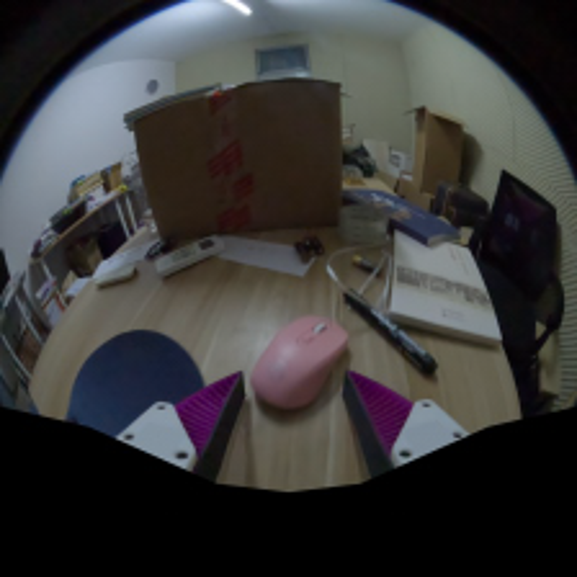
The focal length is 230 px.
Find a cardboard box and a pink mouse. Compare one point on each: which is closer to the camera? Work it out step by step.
Cardboard box: at (256, 155), depth ≈ 35.8 cm
Pink mouse: at (292, 369), depth ≈ 17.6 cm
Compare the depths: 17.6 < 35.8
Closer to the camera: pink mouse
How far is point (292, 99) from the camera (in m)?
0.288
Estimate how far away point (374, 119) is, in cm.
265.2
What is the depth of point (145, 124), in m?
0.284
